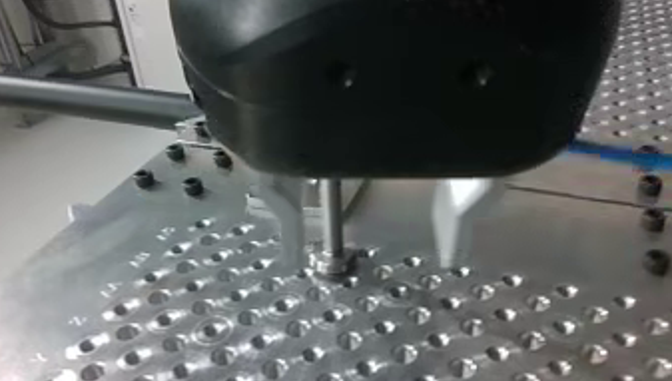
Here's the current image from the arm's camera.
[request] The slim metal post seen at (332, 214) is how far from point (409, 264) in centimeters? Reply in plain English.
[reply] A string stretched from point (409, 264) to the slim metal post seen at (332, 214) would measure 4.4 cm.
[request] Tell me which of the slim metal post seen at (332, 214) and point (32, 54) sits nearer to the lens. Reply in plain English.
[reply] Looking at the slim metal post seen at (332, 214) and point (32, 54), the camera sits closer to the slim metal post seen at (332, 214).
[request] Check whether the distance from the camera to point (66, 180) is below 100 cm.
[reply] No.
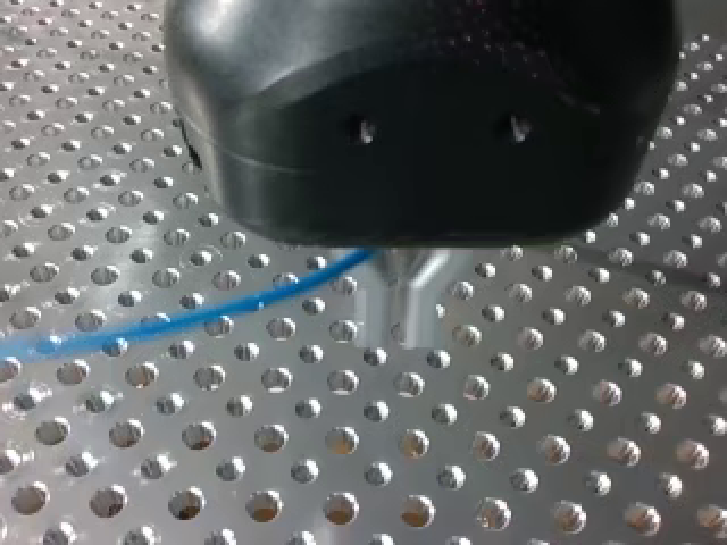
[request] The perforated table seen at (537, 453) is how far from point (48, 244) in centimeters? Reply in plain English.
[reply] A string stretched from point (48, 244) to the perforated table seen at (537, 453) would measure 17.4 cm.
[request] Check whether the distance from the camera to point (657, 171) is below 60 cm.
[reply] Yes.
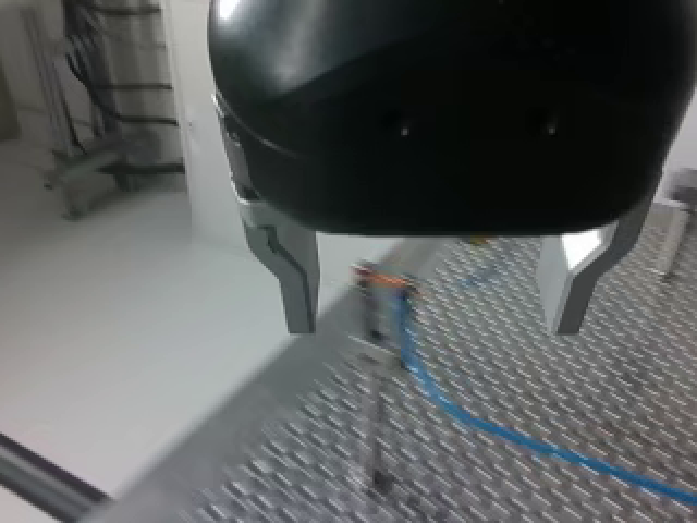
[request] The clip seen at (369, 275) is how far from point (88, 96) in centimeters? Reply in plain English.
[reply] A string stretched from point (88, 96) to the clip seen at (369, 275) would measure 199.5 cm.
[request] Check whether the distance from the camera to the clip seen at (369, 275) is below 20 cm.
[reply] No.
